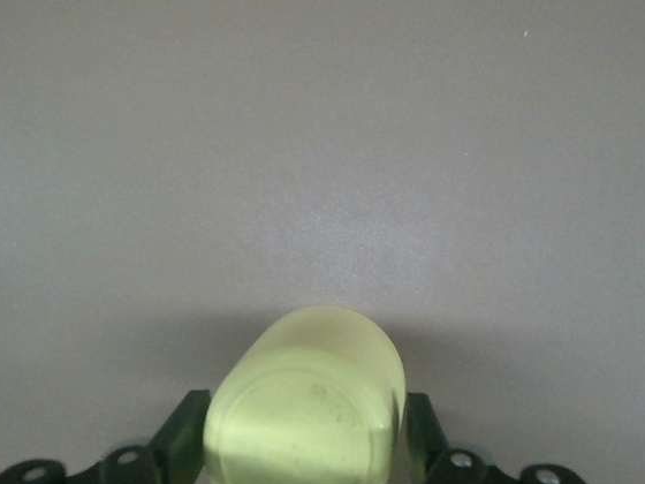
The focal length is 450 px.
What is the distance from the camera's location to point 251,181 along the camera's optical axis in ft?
0.725

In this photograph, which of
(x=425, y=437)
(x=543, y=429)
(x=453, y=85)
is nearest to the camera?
(x=425, y=437)

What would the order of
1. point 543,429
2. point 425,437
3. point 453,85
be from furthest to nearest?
point 453,85 → point 543,429 → point 425,437

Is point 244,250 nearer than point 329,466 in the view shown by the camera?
No

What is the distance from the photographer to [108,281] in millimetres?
223

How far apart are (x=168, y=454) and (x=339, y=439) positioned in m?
0.046

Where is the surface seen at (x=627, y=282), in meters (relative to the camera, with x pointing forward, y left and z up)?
(0.197, -0.140, -0.019)

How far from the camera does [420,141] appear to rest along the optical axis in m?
0.214

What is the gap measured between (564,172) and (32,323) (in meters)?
0.269

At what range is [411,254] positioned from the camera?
20.9 cm

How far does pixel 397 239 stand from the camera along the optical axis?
8.29 inches

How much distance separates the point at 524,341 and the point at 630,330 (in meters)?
0.048

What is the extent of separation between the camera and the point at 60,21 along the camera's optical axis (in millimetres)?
241

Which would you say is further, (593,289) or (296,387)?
(593,289)

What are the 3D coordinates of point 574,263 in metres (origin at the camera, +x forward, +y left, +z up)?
(0.201, -0.117, -0.010)

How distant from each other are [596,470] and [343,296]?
0.137 metres

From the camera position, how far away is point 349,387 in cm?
12.8

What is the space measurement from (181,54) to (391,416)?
20.1 centimetres

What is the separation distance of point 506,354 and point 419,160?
3.90 inches

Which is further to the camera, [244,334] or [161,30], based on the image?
[161,30]

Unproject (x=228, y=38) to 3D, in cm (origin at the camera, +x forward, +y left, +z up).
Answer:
(23.0, 4.8, 10.4)

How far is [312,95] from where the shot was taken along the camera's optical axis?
0.222m

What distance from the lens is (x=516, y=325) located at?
201 mm
